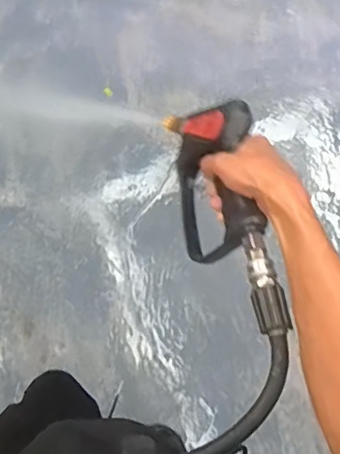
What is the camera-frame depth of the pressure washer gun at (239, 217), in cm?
62.4
